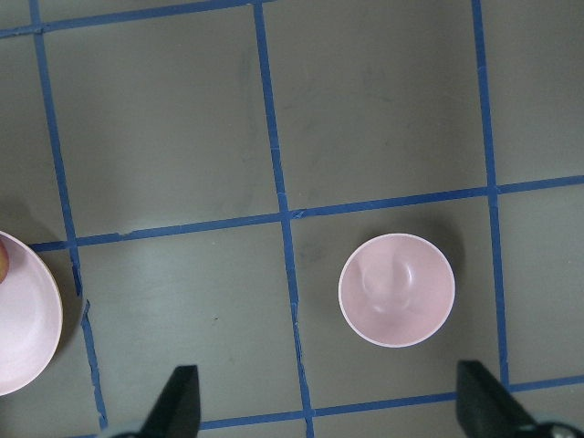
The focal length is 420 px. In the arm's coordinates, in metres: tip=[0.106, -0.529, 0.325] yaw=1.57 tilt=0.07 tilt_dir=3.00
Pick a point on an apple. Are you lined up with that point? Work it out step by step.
Apple: at (5, 264)
Spot straight below the gripper: (304, 260)
Gap right in the picture ≈ -0.326 m
Gap up in the picture ≈ 0.006 m
Picture right, in the arm's axes = (cos(yaw), sin(yaw)) = (cos(1.57), sin(1.57)) = (0.001, 1.000)
Picture up, in the arm's axes = (-sin(yaw), cos(yaw)) = (-1.000, 0.001)
Move = gap right × picture right + gap up × picture up = -0.326 × (0.001, 1.000) + 0.006 × (-1.000, 0.001) = (-0.006, -0.326) m
Goal = tip + move = (0.106, -0.529) + (-0.006, -0.326) = (0.100, -0.855) m
Distance to move = √((-0.006)² + (-0.326)²) = 0.326 m
Lined up (within 0.02 m)? 0.326 ≥ 0.02, so no
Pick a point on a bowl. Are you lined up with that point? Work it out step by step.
Bowl: at (396, 283)
Spot straight below the gripper: (304, 260)
Gap right in the picture ≈ 0.105 m
Gap up in the picture ≈ -0.029 m
Picture right, in the arm's axes = (cos(yaw), sin(yaw)) = (cos(1.57), sin(1.57)) = (0.001, 1.000)
Picture up, in the arm's axes = (-sin(yaw), cos(yaw)) = (-1.000, 0.001)
Move = gap right × picture right + gap up × picture up = 0.105 × (0.001, 1.000) + (-0.029) × (-1.000, 0.001) = (0.029, 0.105) m
Goal = tip + move = (0.106, -0.529) + (0.029, 0.105) = (0.135, -0.424) m
Distance to move = √(0.029² + 0.105²) = 0.109 m
Lined up (within 0.02 m)? 0.109 ≥ 0.02, so no
